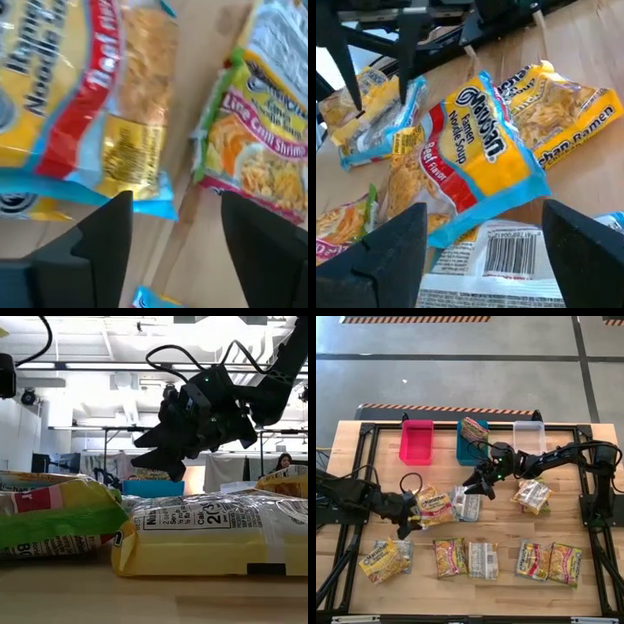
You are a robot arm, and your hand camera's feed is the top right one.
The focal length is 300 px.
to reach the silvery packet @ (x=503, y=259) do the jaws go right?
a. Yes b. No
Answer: a
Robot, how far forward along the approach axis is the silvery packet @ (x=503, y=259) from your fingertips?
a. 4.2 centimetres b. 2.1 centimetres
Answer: a
